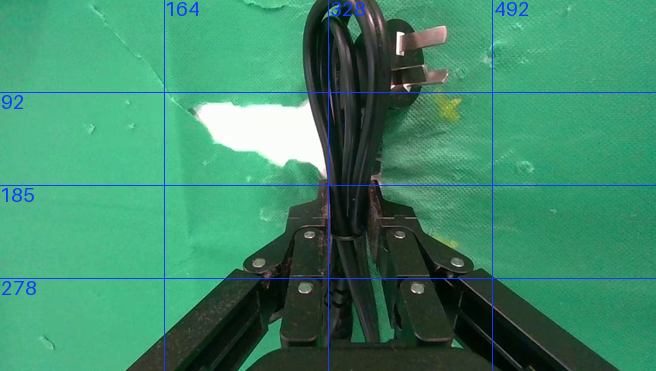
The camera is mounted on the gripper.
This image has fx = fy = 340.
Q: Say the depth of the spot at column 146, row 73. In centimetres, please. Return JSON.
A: {"result_cm": 19.8}
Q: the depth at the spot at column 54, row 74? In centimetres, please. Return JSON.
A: {"result_cm": 21.5}
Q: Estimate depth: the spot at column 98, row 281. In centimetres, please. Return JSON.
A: {"result_cm": 24.7}
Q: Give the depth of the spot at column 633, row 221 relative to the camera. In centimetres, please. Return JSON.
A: {"result_cm": 15.6}
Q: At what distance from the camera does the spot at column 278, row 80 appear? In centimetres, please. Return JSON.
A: {"result_cm": 17.8}
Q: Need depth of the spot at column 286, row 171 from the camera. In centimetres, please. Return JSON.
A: {"result_cm": 18.9}
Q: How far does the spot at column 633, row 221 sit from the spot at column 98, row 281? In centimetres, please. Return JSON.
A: {"result_cm": 33.1}
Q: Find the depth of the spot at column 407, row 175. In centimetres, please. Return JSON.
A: {"result_cm": 17.3}
